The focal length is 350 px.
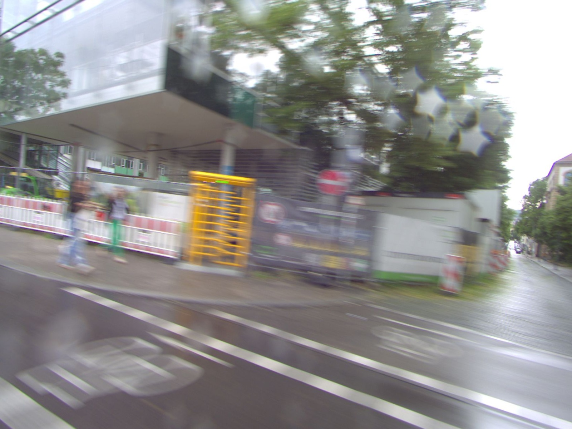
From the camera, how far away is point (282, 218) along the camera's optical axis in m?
9.21

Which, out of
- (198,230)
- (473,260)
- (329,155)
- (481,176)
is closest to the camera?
(198,230)

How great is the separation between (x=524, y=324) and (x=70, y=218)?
9786mm

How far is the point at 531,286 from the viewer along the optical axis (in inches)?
672

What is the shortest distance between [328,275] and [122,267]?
5.33 m

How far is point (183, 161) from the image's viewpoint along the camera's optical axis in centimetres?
2341

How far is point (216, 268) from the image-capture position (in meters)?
8.57

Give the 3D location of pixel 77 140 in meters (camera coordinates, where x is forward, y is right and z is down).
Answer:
(19.15, -11.58, -3.94)

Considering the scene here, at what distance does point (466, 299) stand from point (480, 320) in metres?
2.86

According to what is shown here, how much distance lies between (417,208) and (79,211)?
35.5 ft

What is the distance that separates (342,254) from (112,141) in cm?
1456

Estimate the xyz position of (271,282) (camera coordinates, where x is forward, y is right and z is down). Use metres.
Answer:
(8.47, -0.34, 1.57)

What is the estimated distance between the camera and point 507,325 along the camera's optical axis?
752cm

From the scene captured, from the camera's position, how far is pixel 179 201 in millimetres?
9131

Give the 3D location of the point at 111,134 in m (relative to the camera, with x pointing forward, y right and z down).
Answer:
(17.08, -8.60, -3.76)

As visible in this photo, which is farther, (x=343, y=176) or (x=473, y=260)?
(x=473, y=260)

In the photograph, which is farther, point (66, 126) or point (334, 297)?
point (66, 126)

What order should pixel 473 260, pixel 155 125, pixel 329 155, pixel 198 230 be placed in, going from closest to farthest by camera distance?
pixel 198 230, pixel 329 155, pixel 473 260, pixel 155 125

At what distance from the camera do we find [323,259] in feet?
30.7

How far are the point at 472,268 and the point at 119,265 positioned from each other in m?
12.1

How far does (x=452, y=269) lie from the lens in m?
10.5

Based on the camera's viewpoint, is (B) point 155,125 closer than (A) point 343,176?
No

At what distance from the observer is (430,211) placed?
1283 cm
